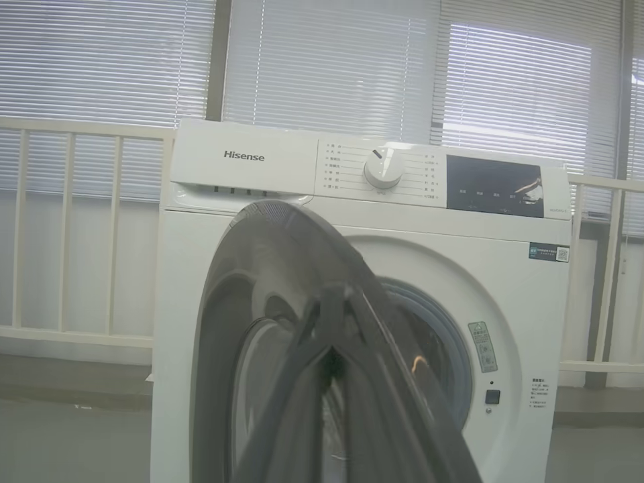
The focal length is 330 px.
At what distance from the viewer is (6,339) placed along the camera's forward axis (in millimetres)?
1268

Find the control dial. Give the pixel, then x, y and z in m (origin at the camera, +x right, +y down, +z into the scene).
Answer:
(384, 168), at (0.083, -0.097, 0.444)

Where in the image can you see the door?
(234, 281)

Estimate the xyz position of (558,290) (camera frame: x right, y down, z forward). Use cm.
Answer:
(34.6, 7.3, 46.6)

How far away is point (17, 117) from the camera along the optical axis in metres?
1.217

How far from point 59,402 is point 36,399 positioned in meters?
0.078

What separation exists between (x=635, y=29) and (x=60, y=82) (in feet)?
7.490

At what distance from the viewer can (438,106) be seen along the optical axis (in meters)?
1.276

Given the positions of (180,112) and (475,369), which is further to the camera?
(180,112)

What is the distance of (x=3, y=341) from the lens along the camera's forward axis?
1.269 metres

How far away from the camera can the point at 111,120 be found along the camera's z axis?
1.237m

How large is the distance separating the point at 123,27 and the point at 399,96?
1.062 metres

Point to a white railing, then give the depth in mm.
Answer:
[45, 127], 1151 mm

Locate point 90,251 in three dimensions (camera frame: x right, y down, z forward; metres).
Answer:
(-0.818, 0.036, 1.206)

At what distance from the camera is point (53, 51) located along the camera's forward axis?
1.212 meters

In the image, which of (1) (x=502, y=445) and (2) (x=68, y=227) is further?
(2) (x=68, y=227)

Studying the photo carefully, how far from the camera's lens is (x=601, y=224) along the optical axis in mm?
1247

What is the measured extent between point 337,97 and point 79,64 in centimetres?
95.7

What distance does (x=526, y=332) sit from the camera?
18.35 inches
